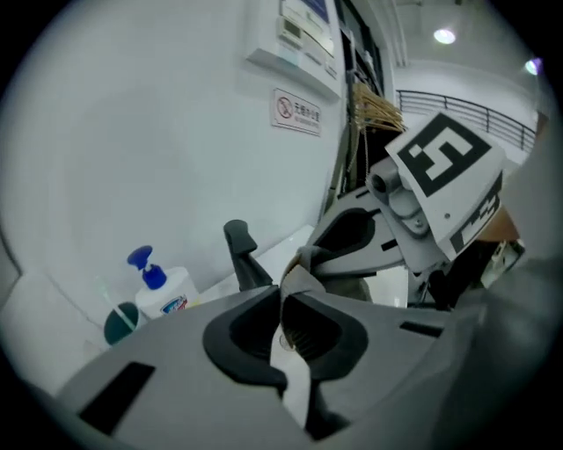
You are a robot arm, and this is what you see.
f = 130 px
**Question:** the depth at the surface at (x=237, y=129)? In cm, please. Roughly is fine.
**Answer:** The camera is 26 cm from the surface at (x=237, y=129).

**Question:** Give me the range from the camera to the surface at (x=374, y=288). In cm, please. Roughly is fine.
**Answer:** 30 cm.

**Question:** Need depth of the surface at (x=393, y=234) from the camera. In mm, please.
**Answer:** I'd say 87 mm.

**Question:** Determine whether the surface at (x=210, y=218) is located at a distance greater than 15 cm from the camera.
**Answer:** yes

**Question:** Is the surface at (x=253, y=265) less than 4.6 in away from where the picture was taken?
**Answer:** no

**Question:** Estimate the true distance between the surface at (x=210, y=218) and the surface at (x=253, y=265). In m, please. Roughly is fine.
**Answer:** Just about 0.15 m.

